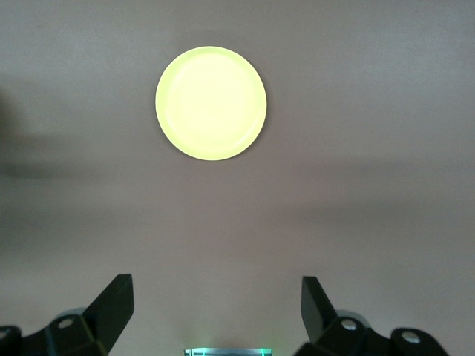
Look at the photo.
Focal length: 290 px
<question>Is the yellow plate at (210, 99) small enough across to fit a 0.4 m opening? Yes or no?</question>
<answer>Yes.</answer>
